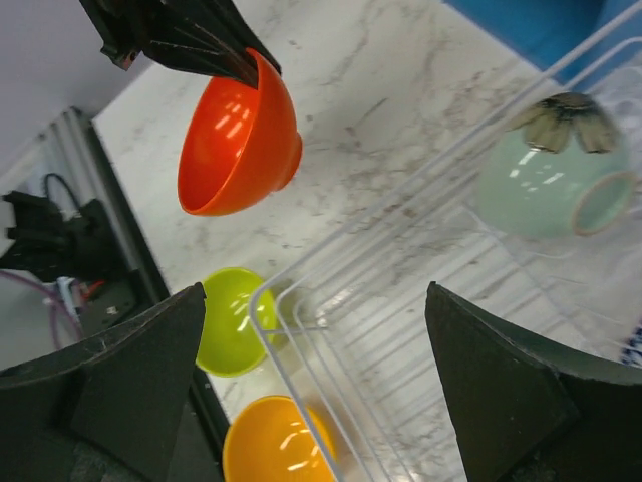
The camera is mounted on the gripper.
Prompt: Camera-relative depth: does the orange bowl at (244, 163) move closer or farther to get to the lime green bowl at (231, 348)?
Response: Farther

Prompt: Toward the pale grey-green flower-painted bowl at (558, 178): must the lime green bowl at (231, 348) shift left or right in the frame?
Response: Right

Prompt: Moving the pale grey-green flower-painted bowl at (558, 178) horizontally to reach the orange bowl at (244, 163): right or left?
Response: Left

